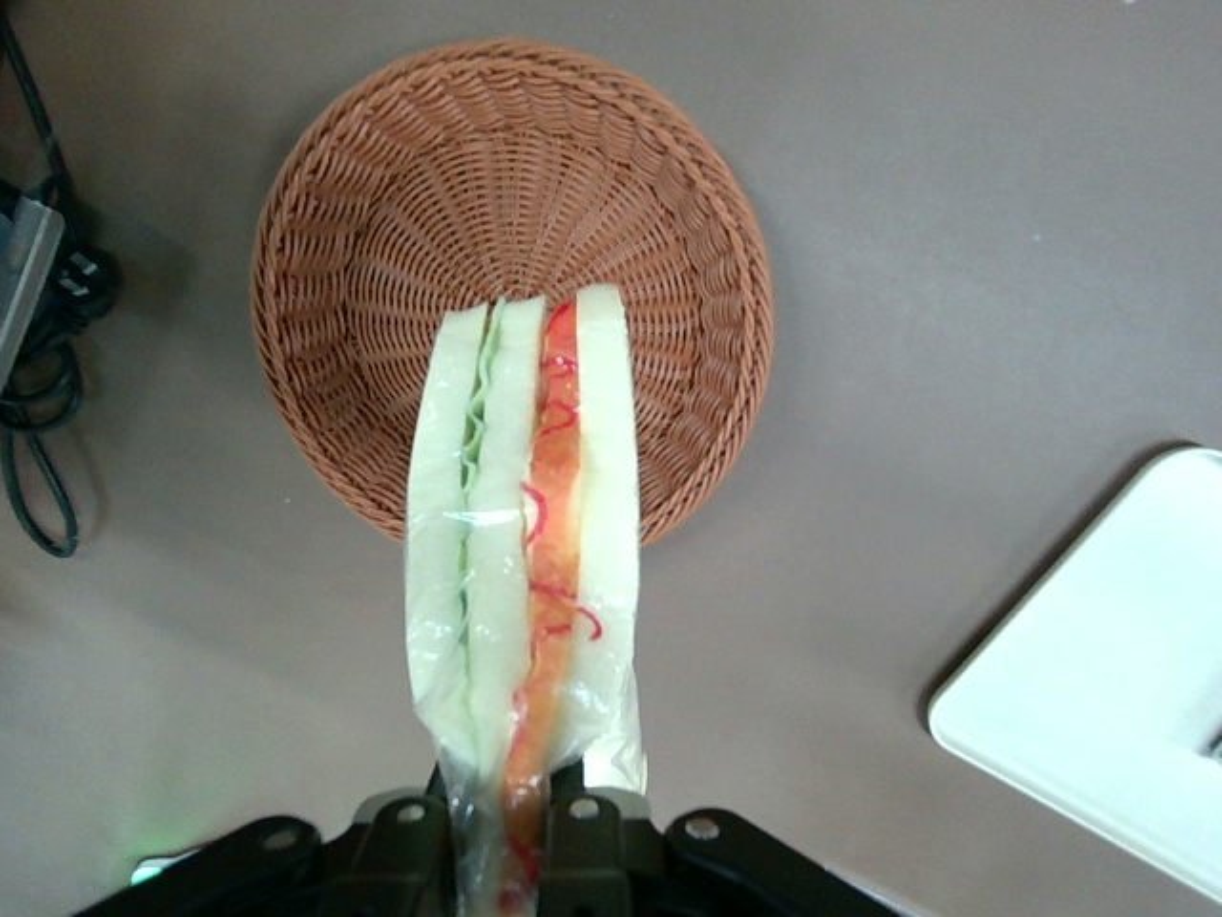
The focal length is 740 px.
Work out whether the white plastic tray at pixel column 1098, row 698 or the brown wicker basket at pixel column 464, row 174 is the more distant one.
the white plastic tray
